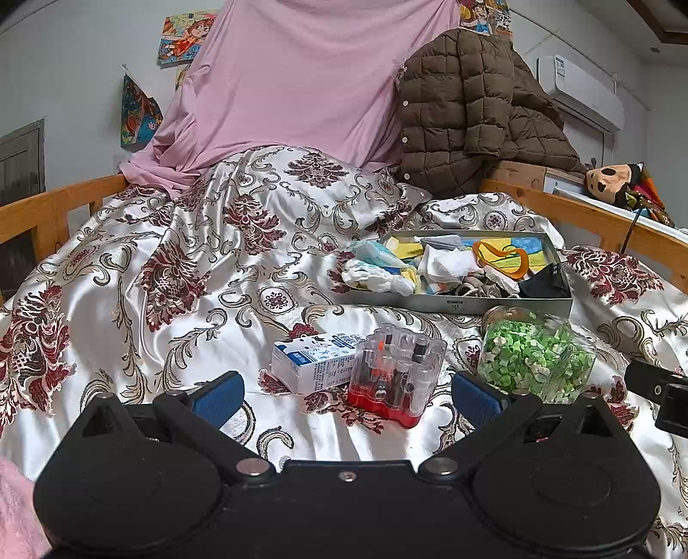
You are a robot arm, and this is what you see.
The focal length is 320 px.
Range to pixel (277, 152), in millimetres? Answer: 895 mm
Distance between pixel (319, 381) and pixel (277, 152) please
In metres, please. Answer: 0.800 m
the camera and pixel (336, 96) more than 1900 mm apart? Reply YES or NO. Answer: NO
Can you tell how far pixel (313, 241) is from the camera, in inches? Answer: 29.5 in
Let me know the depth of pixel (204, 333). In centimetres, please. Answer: 35.3 cm
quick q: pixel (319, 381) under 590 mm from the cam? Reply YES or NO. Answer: YES
